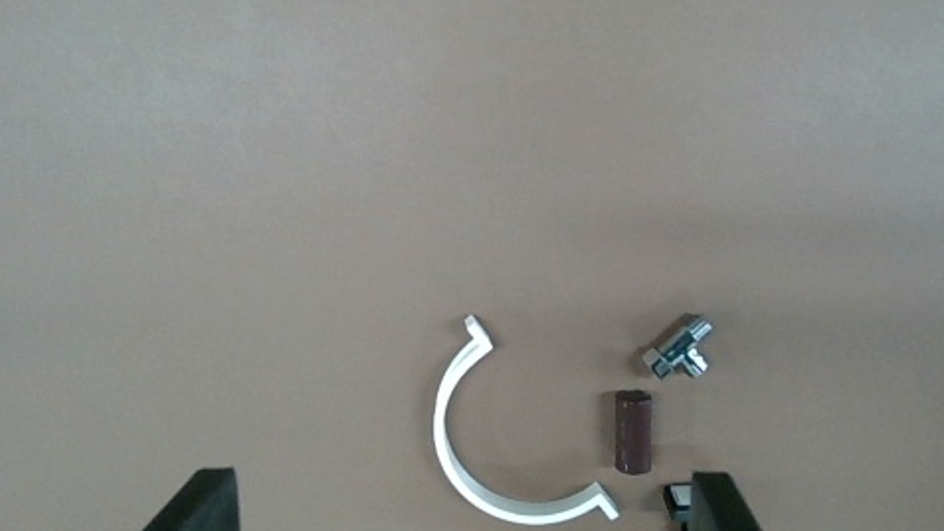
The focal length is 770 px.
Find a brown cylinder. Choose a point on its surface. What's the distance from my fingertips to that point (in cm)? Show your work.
Where the fingertips would meet: pixel (464, 514), depth ≈ 16.4 cm
Brown cylinder: pixel (632, 403), depth ≈ 60.4 cm
Ahead = object depth - fingertip depth = 60.4 - 16.4 = 44.0 cm
Right of the fingertips ≈ 10.4 cm
Down from the fingertips ≈ 7.8 cm
Distance = √(ahead² + right² + down²) = √(44.0² + 10.4² + 7.8²) = 45.9 cm
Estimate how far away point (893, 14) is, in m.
0.606
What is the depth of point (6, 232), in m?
0.591
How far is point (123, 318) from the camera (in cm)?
60.3
